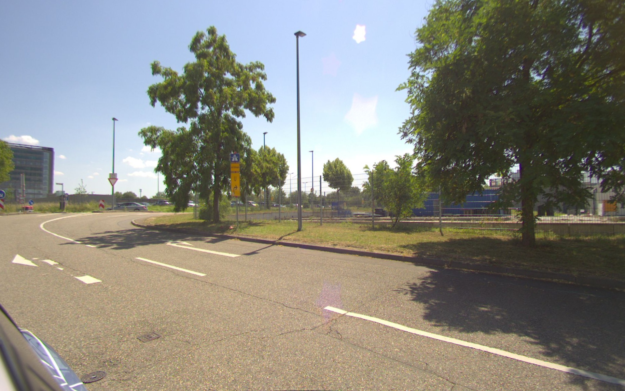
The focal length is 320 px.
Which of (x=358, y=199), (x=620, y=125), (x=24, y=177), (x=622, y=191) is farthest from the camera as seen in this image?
(x=24, y=177)

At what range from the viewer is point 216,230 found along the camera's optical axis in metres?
13.3

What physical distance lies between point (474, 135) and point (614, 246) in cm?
524

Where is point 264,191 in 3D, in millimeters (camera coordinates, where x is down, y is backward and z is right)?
(-140, -15420, -2052)

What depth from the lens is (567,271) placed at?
6.08 meters

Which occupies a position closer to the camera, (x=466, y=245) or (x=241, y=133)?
(x=466, y=245)

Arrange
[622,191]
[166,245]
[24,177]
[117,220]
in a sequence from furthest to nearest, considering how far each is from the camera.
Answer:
[24,177] → [117,220] → [166,245] → [622,191]

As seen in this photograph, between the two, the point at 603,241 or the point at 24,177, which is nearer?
the point at 603,241

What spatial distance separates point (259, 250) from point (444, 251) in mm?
5166

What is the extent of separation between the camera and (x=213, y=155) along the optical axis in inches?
540

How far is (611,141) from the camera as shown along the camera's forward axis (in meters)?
4.83

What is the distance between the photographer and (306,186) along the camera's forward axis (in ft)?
47.2

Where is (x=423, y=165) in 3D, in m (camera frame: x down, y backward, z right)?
(-0.74, -8.65, 3.09)

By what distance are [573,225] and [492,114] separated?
7596 millimetres

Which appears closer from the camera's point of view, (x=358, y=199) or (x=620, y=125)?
(x=620, y=125)

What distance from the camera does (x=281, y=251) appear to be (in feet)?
31.5

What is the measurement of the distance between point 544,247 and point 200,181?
12745mm

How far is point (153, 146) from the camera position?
16.3 m

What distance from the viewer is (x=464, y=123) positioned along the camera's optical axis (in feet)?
20.2

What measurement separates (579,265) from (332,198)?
8.36 m

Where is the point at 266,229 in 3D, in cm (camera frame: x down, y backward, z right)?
(150, -1450, -183)

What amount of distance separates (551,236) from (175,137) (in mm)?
16272

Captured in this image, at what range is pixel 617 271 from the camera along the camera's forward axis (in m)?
6.06
